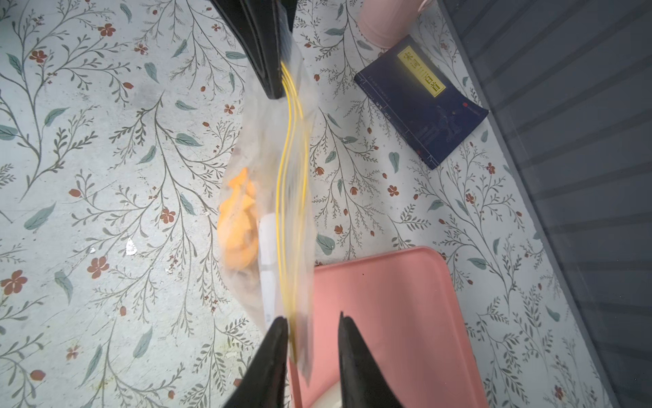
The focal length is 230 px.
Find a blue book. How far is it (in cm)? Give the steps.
Location: (431, 114)
Edge pixels: (378, 58), (461, 142)
Apparent size = √((461 - 378)² + (142 - 58)²) = 118 px
Real size ≈ 17.9 cm
Distance = focal length · real size / apparent size = 230 · 17.9 / 118 = 34.9 cm
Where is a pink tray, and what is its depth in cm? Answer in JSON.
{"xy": [392, 289], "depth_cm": 28.4}
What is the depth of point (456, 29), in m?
0.48
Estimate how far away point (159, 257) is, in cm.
23.8
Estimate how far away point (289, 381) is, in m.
0.06
